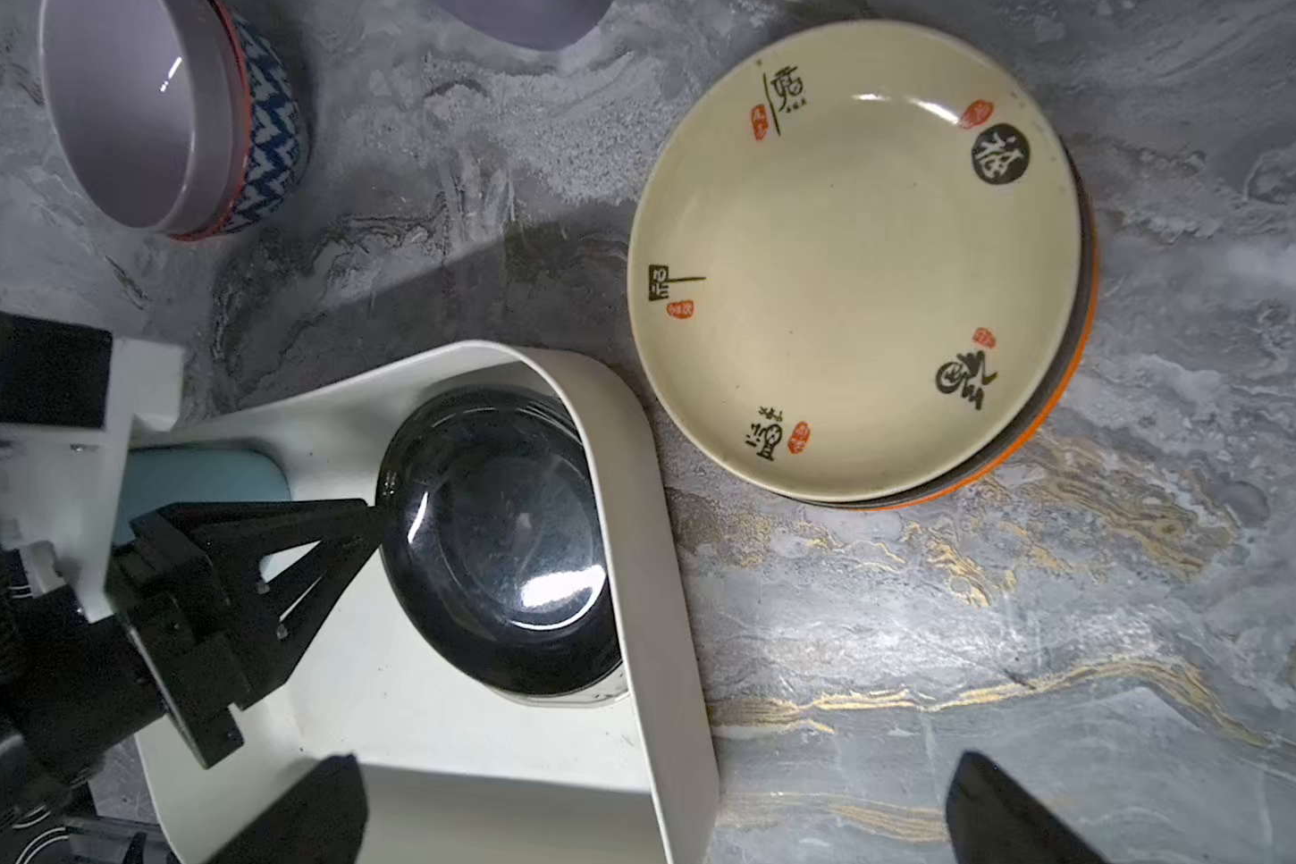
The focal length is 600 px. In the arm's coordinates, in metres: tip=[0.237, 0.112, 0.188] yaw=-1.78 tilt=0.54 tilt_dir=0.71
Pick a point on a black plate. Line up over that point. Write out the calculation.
Black plate: pixel (504, 557)
Going straight down, the gripper lands at: (829, 511)
Gap right in the picture ≈ -0.152 m
Gap up in the picture ≈ -0.031 m
Picture right, in the arm's axes = (cos(yaw), sin(yaw)) = (cos(-1.78), sin(-1.78)) = (-0.208, -0.978)
Picture up, in the arm's axes = (-sin(yaw), cos(yaw)) = (0.978, -0.208)
Move = gap right * picture right + gap up * picture up = -0.152 * (-0.208, -0.978) + (-0.031) * (0.978, -0.208) = (0.001, 0.155) m
New position = tip + move = (0.237, 0.112) + (0.001, 0.155) = (0.238, 0.267) m
Distance to move = sqrt(0.001^2 + 0.155^2) = 0.155 m
Lined up to begin with (within 0.02 m)? 0.155 >= 0.02, so no
